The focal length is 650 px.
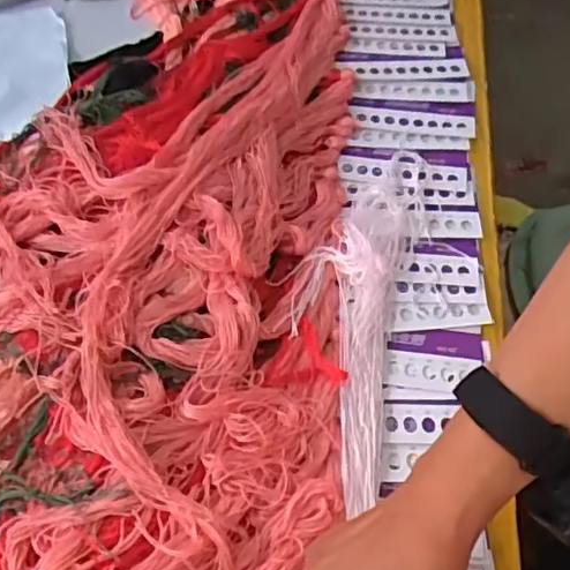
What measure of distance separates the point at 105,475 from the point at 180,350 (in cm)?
9.7

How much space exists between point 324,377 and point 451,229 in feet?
0.602

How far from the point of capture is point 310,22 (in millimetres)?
681

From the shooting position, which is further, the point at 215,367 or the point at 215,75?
the point at 215,75

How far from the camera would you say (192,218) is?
51.2 centimetres

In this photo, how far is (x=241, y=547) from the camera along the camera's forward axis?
1.292 ft

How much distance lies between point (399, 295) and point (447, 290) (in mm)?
39

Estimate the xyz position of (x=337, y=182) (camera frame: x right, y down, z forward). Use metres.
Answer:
(0.047, -0.091, 0.583)

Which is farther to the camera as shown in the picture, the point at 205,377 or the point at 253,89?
the point at 253,89

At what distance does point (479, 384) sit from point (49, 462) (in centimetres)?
27.6

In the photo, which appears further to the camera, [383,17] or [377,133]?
[383,17]

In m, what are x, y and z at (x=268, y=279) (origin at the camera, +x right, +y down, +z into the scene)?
(-0.013, -0.004, 0.516)

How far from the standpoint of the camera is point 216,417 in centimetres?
42.7

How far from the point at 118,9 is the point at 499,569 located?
679 millimetres

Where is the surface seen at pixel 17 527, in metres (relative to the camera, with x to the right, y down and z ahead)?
(-0.157, 0.143, 0.377)

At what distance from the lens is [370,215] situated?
554 millimetres

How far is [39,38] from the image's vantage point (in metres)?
0.713

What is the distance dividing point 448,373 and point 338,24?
0.404 metres

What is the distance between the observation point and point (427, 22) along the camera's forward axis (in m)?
0.713

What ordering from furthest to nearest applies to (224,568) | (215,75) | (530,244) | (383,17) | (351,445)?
(530,244) → (383,17) → (215,75) → (351,445) → (224,568)

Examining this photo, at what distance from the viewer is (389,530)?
1.067 ft

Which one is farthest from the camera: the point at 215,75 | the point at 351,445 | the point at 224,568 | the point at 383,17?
the point at 383,17

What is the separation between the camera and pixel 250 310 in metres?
0.467
